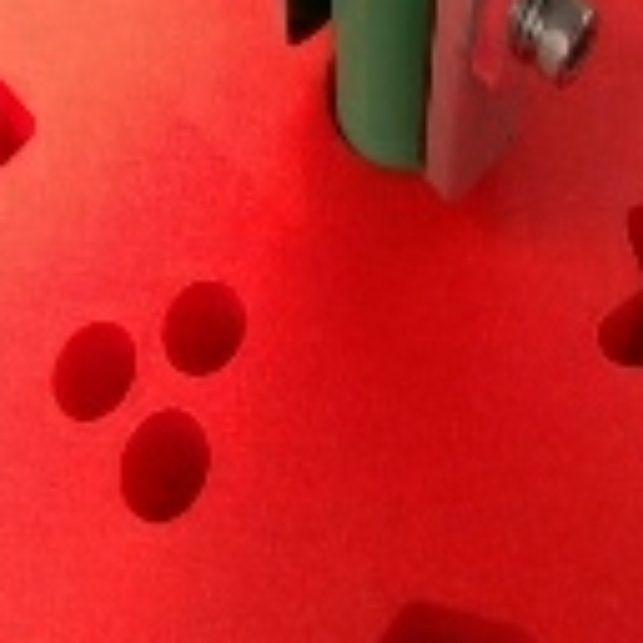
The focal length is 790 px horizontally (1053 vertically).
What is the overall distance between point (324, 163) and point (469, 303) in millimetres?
37

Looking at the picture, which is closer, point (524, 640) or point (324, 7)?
point (524, 640)

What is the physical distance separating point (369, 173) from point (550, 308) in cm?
4.0

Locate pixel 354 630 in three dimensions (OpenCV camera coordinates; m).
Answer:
(0.005, 0.035, 0.121)

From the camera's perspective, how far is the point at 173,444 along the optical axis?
143 mm

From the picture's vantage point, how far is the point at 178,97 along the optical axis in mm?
165

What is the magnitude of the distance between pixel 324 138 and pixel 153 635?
3.00 inches

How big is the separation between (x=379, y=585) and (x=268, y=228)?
55 mm

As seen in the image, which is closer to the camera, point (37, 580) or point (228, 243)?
point (37, 580)

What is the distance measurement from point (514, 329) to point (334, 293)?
3.3cm

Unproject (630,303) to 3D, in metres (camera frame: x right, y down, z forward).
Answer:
(0.055, -0.002, 0.138)

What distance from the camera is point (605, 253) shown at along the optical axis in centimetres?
14.0

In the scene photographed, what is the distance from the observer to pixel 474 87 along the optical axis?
12.5 centimetres

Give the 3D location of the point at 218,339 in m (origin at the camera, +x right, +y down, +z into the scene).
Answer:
(-0.020, 0.002, 0.154)

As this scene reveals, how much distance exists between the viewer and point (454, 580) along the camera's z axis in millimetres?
122

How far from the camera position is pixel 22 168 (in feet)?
0.533

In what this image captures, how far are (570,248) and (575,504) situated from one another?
0.120 ft

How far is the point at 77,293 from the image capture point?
149 mm

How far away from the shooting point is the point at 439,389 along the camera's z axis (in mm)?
134

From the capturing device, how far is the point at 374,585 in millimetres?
123
